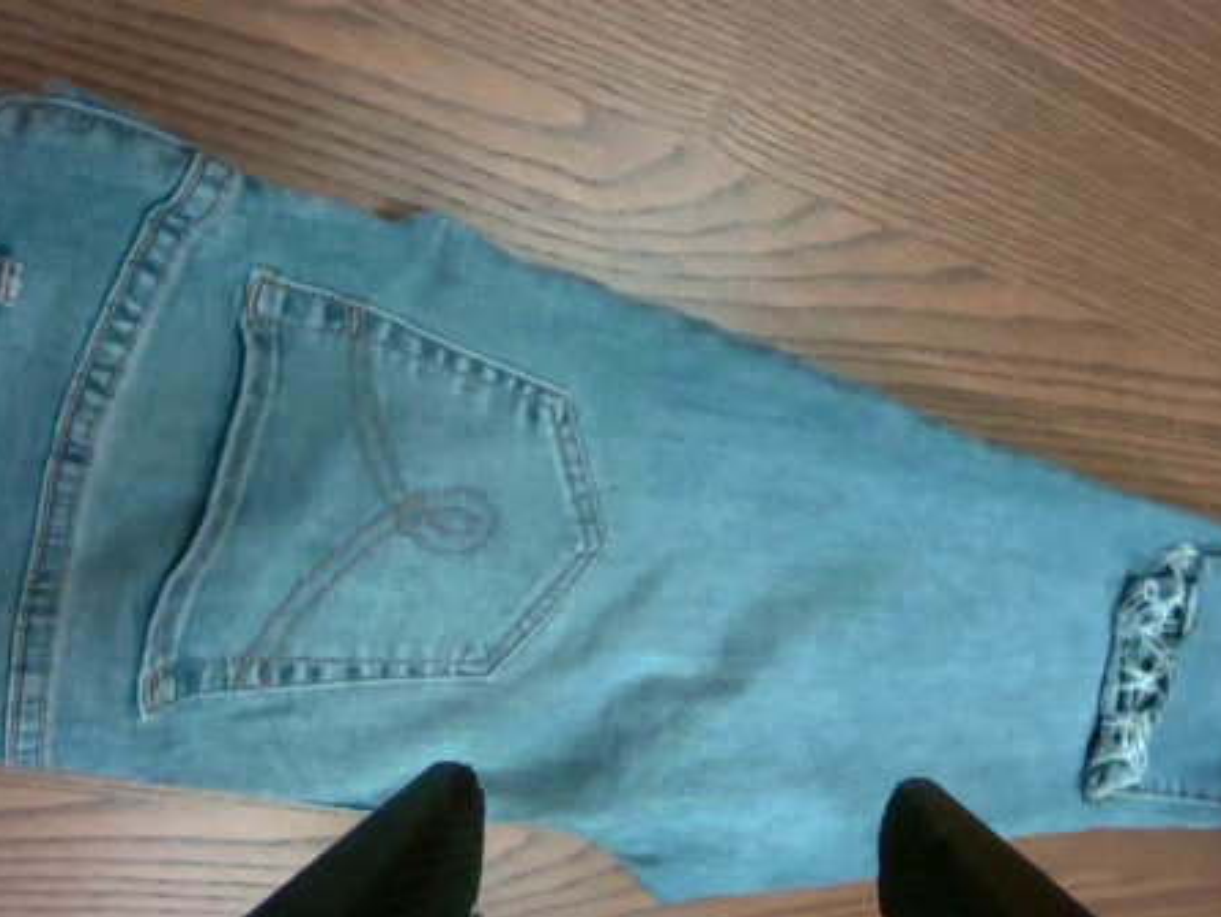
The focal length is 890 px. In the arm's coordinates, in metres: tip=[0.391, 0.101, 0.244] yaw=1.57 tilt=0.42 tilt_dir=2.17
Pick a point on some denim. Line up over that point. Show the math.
Denim: at (310, 507)
Spot straight below the gripper: (452, 445)
Gap right in the picture ≈ -0.047 m
Gap up in the picture ≈ -0.017 m
Picture right, in the arm's axes = (cos(yaw), sin(yaw)) = (cos(1.57), sin(1.57)) = (0.001, 1.000)
Picture up, in the arm's axes = (-sin(yaw), cos(yaw)) = (-1.000, 0.001)
Move = gap right * picture right + gap up * picture up = -0.047 * (0.001, 1.000) + (-0.017) * (-1.000, 0.001) = (0.017, -0.047) m
New position = tip + move = (0.391, 0.101) + (0.017, -0.047) = (0.408, 0.054) m
Length of the move = sqrt(0.017^2 + (-0.047)^2) = 0.050 m
Lined up before the move (within 0.02 m)? 0.050 >= 0.02, so no
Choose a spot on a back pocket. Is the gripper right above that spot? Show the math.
Back pocket: at (395, 546)
Spot straight below the gripper: (452, 445)
Gap right in the picture ≈ -0.021 m
Gap up in the picture ≈ -0.033 m
Picture right, in the arm's axes = (cos(yaw), sin(yaw)) = (cos(1.57), sin(1.57)) = (0.001, 1.000)
Picture up, in the arm's axes = (-sin(yaw), cos(yaw)) = (-1.000, 0.001)
Move = gap right * picture right + gap up * picture up = -0.021 * (0.001, 1.000) + (-0.033) * (-1.000, 0.001) = (0.033, -0.021) m
New position = tip + move = (0.391, 0.101) + (0.033, -0.021) = (0.424, 0.080) m
Length of the move = sqrt(0.033^2 + (-0.021)^2) = 0.039 m
Lined up (within 0.02 m)? 0.039 >= 0.02, so no
